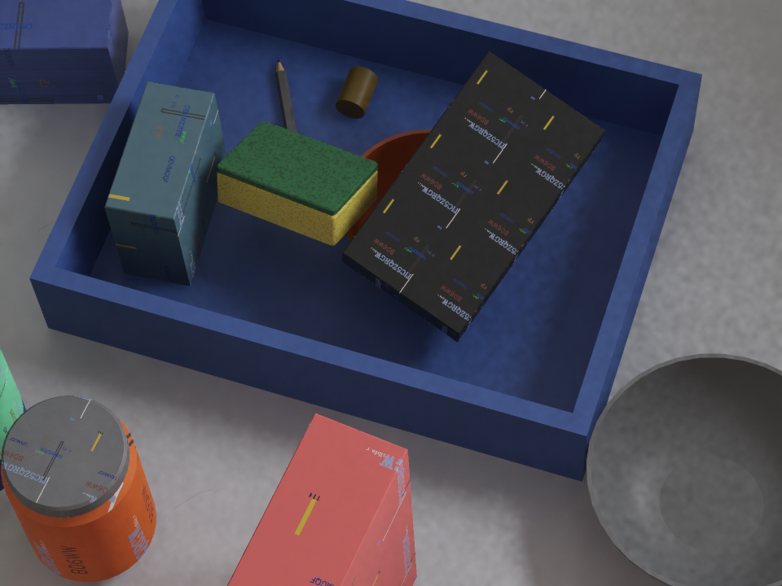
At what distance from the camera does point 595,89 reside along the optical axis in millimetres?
1615

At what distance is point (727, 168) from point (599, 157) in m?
0.095

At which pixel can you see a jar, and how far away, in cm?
(78, 488), 138.9 cm

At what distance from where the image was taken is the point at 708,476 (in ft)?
4.943

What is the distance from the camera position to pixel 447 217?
1.514 meters

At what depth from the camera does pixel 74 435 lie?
1407mm

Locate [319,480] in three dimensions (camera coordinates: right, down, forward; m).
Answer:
(-0.042, 0.110, 1.292)

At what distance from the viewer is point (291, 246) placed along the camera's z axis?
160.7 centimetres

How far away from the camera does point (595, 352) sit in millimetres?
1476

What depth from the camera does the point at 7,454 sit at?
1.402 metres

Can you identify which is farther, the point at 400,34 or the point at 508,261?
the point at 400,34

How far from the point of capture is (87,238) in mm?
1574

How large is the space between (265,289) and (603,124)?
28.4cm

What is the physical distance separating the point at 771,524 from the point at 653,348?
155 millimetres

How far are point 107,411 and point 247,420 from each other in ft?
0.505

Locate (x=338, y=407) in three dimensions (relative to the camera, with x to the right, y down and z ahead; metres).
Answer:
(-0.037, 0.080, 1.538)

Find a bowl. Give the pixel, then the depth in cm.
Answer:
(694, 471), 150.9 cm

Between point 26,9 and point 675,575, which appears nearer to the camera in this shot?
point 675,575
